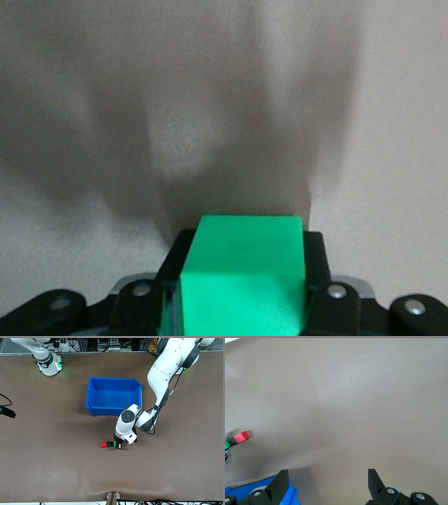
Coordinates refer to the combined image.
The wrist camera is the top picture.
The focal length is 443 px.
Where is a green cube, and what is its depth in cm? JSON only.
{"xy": [243, 291], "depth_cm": 12.0}
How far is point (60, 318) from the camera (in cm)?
10.4
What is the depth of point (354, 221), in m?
0.174
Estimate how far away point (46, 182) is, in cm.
14.7
